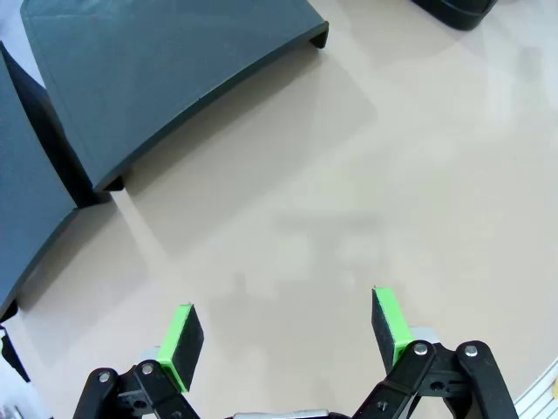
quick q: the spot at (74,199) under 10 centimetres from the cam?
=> Nope.
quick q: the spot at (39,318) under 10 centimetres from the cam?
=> Nope.
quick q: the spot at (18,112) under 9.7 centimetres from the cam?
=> Nope.
